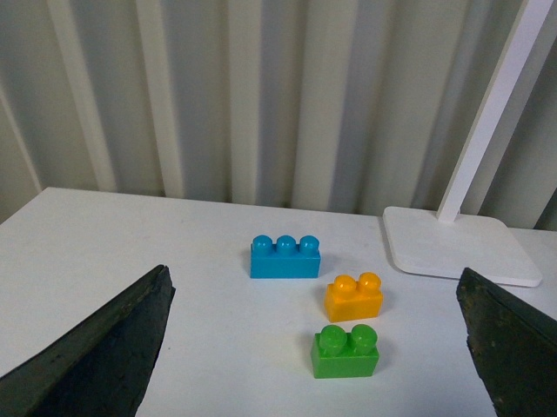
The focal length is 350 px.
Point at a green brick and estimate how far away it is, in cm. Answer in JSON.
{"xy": [341, 354], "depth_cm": 35.8}
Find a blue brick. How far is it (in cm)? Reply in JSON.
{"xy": [281, 260], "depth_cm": 48.0}
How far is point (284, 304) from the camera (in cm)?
46.2
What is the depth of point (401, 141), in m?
0.625
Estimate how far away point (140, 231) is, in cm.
58.2
